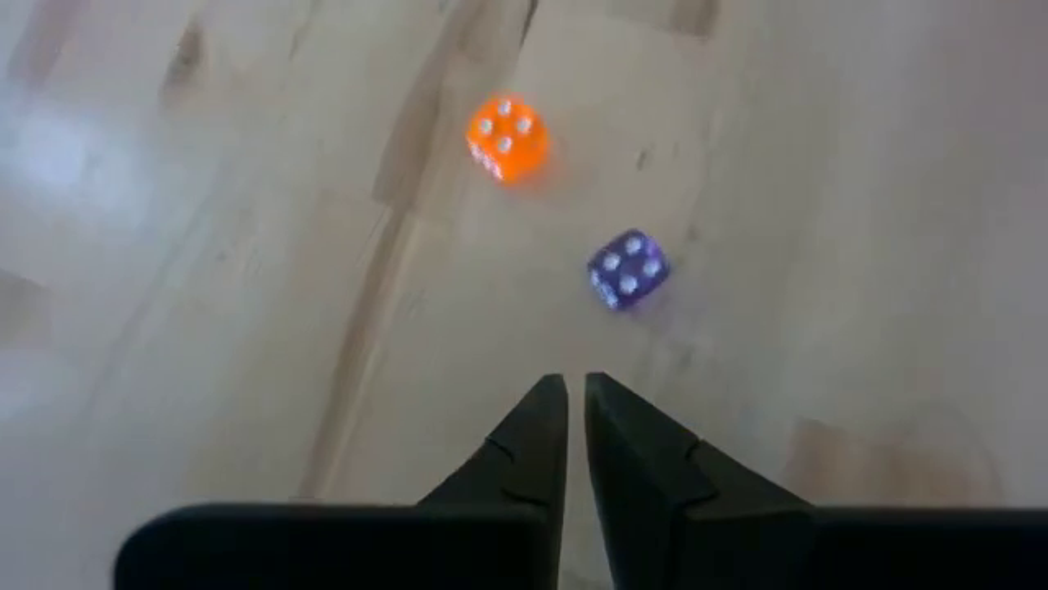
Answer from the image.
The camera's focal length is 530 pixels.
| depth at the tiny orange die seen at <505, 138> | 11.6 centimeters |
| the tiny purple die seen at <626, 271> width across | 1.6 centimeters |
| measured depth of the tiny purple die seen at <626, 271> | 11.3 centimeters |
